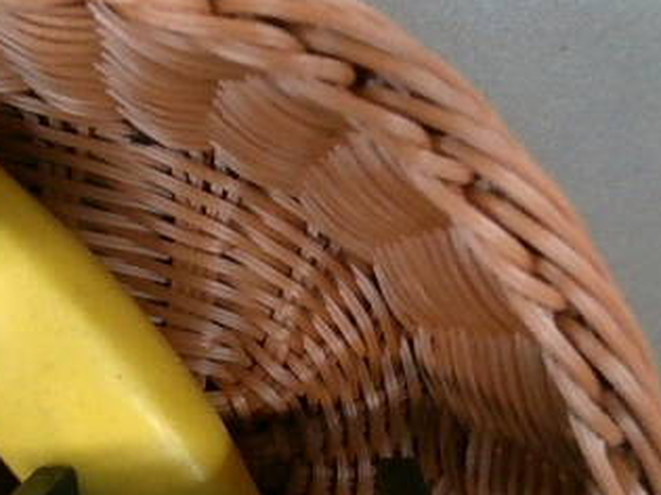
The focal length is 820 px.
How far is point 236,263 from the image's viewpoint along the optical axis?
17.3 centimetres

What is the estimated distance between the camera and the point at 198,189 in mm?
168

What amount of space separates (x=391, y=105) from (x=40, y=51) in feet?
0.194

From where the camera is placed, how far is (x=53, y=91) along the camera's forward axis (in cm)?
14.5

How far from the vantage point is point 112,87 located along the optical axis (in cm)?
13.9

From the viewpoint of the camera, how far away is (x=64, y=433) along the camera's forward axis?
0.463 ft

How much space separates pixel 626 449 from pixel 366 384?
6.4cm

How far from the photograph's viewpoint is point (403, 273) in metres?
0.160

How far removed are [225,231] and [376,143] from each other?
6.3cm

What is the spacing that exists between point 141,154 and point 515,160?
0.081 metres

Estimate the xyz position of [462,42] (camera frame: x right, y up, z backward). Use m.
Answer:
(0.029, 0.045, -0.177)

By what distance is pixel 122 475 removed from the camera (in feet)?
0.472

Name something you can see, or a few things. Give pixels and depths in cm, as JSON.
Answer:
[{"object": "banana", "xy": [22, 303], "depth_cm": 13.7}, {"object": "wicker basket", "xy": [294, 114], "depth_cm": 12.8}]

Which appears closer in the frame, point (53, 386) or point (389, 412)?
point (53, 386)

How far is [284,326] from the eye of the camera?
7.07 inches

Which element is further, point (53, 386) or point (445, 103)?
point (53, 386)

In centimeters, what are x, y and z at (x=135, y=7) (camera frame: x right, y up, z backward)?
(-2.7, 3.4, -11.1)

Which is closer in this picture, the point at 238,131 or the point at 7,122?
the point at 238,131
